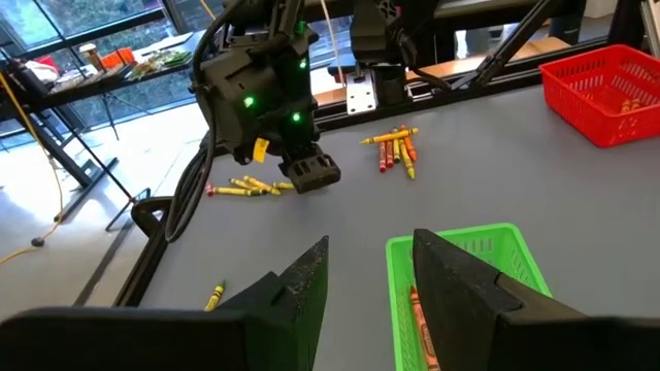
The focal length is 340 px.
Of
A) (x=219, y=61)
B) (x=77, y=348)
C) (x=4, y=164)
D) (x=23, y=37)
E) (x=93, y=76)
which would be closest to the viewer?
(x=77, y=348)

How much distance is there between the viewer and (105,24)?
290.5 centimetres

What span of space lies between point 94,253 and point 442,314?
234.9cm

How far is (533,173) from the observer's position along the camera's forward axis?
40.1 cm

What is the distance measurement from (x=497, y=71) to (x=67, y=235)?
2597 mm

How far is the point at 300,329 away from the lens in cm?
6.5

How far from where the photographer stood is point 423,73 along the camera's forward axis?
58.6 centimetres

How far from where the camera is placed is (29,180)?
2.915m

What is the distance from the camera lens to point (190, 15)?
9.501 feet

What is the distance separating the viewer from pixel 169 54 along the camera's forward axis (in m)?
1.852

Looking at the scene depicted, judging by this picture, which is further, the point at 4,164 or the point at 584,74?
the point at 4,164

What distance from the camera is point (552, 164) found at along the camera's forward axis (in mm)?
405

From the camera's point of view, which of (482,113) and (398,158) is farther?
(482,113)

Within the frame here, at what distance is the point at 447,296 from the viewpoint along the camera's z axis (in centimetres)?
7.7

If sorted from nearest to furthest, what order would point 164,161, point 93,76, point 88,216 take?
point 93,76, point 88,216, point 164,161

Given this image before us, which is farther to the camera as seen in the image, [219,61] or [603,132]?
[603,132]

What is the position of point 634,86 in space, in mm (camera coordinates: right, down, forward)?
(399, -136, 437)

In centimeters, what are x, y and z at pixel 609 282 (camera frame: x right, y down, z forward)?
(23.9, 8.1, 28.5)

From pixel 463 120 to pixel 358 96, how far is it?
20.3 centimetres

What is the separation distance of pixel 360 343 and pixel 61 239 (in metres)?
2.549

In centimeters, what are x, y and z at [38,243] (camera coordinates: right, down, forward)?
(-188.9, 35.2, 211.8)

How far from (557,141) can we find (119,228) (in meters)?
2.316

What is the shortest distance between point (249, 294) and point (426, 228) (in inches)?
13.40
